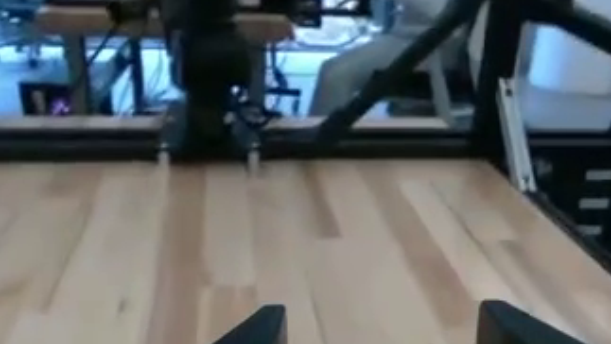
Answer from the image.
nearer to lens (the point at (116, 326) / the point at (227, 227)):
The point at (116, 326)
estimated depth of the point at (110, 167):
73.2 centimetres
the point at (401, 269) vs the point at (135, 205) farther:
The point at (135, 205)
more remote of the point at (471, 233) and the point at (454, 278):
The point at (471, 233)
the point at (454, 278) to the point at (135, 205) dist:
33.2 centimetres
